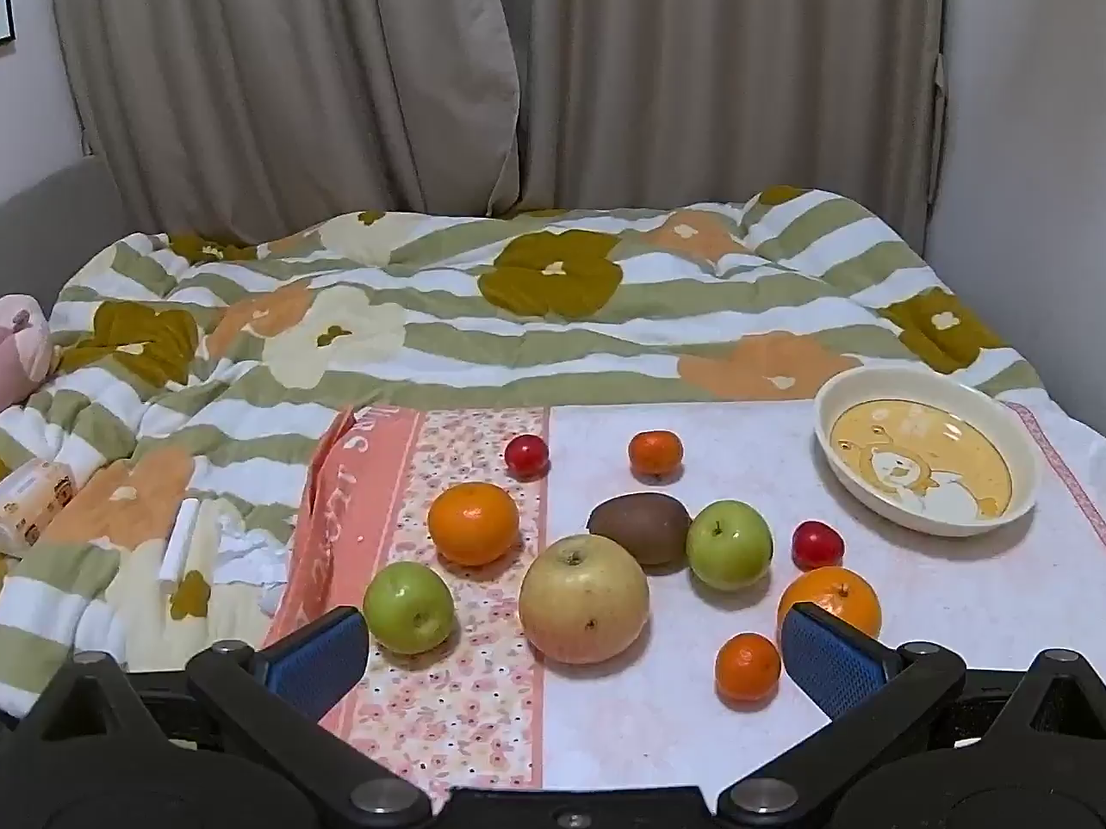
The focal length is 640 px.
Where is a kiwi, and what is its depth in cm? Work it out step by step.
Pixel: (649, 526)
Edge pixels: (587, 529), (688, 529)
Size in pixels = 688 - 587 = 101 px
True size ≈ 6.3 cm
Distance = focal length · true size / size in pixels = 640 · 6.3 / 101 = 39.9 cm
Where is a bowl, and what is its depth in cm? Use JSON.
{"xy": [941, 460], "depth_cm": 46.2}
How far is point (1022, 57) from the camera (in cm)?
84.3
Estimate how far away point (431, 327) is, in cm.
98.8
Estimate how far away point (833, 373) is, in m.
0.856
